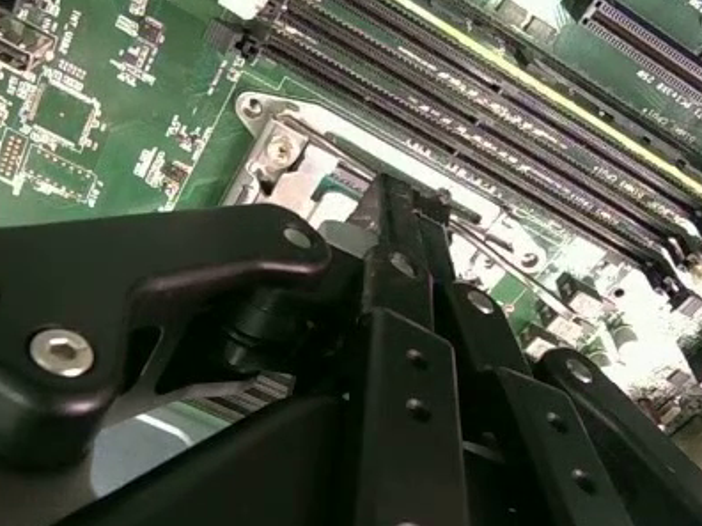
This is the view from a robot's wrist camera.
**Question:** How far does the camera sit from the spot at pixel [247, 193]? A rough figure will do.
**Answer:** 20 cm

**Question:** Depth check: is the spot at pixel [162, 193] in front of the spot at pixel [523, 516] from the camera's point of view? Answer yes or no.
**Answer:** no

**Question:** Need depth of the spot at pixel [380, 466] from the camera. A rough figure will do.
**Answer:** 7 cm

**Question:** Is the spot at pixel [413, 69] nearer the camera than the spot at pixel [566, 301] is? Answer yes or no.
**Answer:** yes

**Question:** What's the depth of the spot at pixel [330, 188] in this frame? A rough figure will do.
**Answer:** 20 cm

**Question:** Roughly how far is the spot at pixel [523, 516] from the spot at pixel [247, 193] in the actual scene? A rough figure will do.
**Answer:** 13 cm

